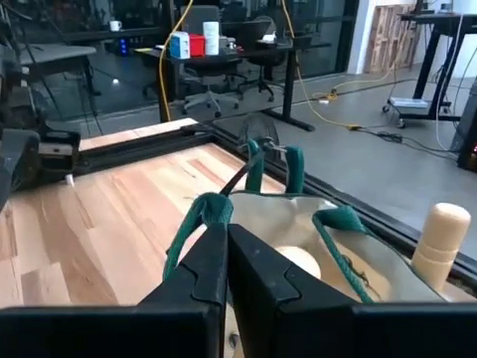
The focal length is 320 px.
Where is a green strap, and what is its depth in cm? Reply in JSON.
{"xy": [340, 219], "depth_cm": 21.0}
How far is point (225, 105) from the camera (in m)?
3.571
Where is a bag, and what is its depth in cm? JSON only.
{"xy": [294, 219], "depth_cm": 25.1}
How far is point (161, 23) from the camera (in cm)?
345.3
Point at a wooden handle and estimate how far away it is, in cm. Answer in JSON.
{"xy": [448, 218], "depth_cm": 15.4}
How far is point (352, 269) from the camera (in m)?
0.202
